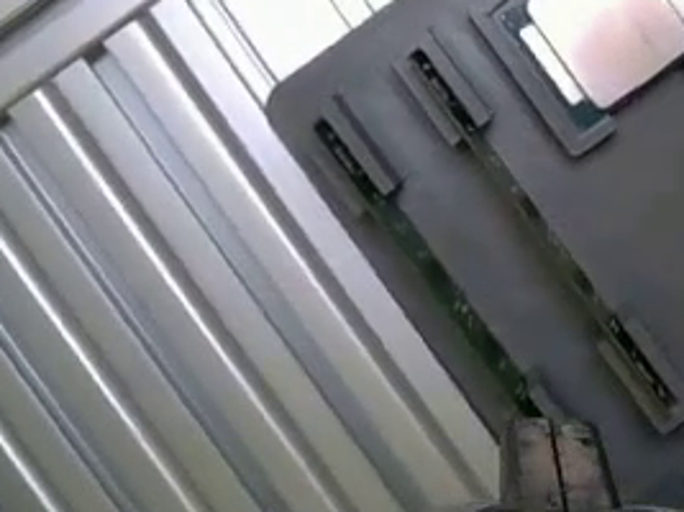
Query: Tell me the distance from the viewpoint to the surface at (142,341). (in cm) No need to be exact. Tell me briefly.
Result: 36 cm.
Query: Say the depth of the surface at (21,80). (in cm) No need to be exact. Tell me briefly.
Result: The surface at (21,80) sits about 35 cm away.
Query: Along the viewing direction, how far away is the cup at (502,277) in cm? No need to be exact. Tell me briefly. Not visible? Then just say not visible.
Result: not visible
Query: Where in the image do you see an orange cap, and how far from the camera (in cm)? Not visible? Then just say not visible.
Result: not visible
